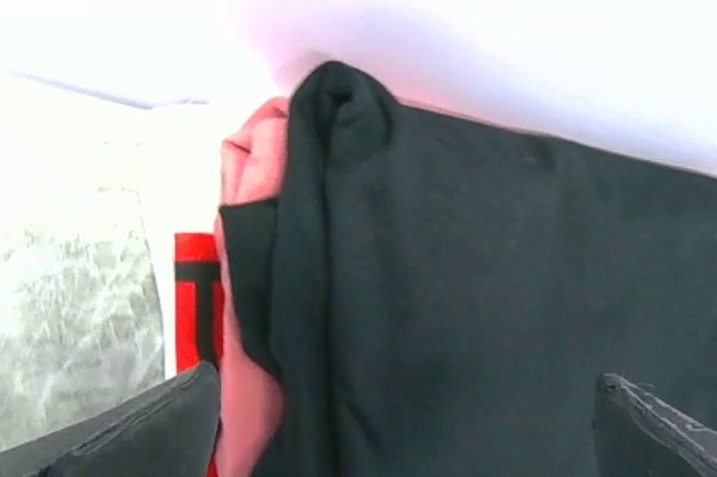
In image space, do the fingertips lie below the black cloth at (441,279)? Yes.
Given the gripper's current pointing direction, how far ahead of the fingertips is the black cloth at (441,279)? 58 millimetres along the approach axis.
